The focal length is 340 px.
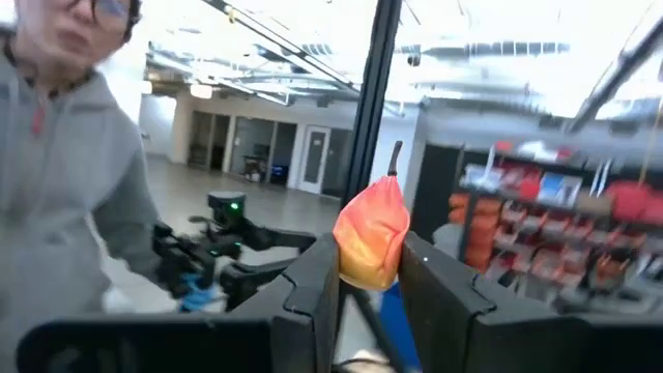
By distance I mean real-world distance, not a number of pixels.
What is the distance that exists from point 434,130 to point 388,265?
16.212 feet

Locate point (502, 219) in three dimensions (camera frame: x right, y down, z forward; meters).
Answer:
(1.115, 0.208, 2.182)

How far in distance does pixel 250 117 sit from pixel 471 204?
3.831m

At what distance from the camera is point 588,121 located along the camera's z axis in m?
3.638

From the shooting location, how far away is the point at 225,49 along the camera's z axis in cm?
495.0

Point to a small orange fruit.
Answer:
(374, 233)

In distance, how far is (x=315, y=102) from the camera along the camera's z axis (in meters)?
5.276

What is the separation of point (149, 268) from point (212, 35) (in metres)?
4.764

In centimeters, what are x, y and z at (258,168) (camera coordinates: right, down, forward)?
(-120.5, -30.8, 539.2)

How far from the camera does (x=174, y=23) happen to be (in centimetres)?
448.8

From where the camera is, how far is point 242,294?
2.358 feet

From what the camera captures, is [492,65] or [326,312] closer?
[326,312]

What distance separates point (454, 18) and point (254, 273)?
3.470m

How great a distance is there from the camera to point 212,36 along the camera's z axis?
15.375ft

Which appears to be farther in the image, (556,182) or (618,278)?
(556,182)

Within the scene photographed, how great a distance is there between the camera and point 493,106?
4371 mm

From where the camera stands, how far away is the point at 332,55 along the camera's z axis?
4.589 metres

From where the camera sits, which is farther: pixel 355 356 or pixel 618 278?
pixel 618 278
